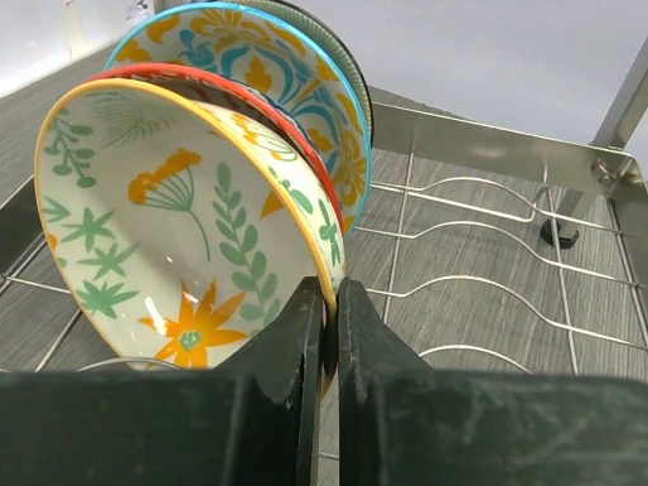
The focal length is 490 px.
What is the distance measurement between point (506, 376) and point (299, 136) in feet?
0.389

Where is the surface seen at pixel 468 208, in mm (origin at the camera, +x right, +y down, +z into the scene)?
(99, -23, 338)

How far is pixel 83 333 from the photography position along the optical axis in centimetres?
24.7

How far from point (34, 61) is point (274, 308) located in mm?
381

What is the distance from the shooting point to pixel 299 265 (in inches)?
6.49

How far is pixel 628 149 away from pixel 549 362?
0.273m

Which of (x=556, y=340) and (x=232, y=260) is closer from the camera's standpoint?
(x=232, y=260)

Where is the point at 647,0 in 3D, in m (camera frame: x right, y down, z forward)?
(0.244, -0.183, 0.361)

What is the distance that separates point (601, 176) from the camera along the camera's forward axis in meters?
0.279

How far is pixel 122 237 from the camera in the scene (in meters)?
0.182

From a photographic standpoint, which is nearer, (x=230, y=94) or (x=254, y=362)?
(x=254, y=362)

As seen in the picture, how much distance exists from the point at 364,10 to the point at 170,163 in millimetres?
367

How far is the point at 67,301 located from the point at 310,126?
155mm

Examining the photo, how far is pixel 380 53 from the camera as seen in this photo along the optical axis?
0.486m

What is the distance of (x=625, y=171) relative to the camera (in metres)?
0.274

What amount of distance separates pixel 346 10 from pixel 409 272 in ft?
0.997

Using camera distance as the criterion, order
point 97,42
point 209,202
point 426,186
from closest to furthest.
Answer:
point 209,202, point 426,186, point 97,42

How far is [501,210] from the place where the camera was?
0.343 meters

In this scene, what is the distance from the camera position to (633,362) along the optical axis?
26.3 centimetres

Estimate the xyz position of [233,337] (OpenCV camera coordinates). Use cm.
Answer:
(-3.2, 3.4, 18.0)

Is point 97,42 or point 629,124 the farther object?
point 97,42

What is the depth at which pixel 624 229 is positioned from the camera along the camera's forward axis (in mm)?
265

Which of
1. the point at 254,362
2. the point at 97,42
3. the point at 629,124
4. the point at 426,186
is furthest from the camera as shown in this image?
the point at 97,42
